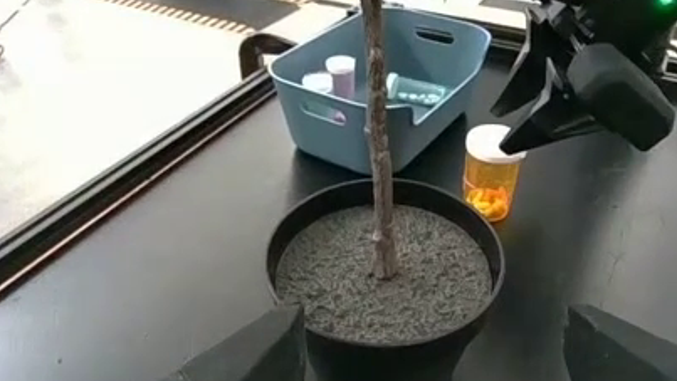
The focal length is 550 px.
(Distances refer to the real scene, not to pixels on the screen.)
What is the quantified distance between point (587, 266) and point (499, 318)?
3.47 inches

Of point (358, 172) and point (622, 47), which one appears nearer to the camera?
point (622, 47)

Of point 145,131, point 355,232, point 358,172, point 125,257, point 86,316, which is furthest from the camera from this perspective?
point 145,131

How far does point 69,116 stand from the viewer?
2.184 m

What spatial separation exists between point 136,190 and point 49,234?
0.260ft

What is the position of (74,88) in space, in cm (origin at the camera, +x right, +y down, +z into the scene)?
(-107.5, -41.5, 236.9)

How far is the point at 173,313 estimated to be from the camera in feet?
1.239

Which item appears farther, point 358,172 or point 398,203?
point 358,172

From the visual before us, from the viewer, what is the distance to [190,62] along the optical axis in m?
2.493

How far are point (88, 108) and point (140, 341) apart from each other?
208.4 centimetres

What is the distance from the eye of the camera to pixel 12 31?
9.420 feet

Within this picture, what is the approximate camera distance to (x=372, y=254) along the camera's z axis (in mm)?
295

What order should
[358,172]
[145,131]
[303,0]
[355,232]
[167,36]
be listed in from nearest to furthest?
[355,232] → [358,172] → [145,131] → [167,36] → [303,0]

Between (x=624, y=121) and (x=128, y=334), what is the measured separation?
330mm

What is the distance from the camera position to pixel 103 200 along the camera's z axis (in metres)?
0.471

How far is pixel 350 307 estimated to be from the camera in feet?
0.872

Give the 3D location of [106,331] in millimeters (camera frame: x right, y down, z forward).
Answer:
(-152, 94, 368)

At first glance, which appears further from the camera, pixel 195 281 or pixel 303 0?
pixel 303 0

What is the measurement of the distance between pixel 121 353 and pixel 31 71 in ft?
8.325

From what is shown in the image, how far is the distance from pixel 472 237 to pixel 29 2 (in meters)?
3.504

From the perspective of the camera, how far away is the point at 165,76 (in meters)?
2.415

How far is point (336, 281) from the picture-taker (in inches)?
11.02

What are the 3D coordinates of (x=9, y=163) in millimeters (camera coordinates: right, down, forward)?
(-1111, -86, 1957)
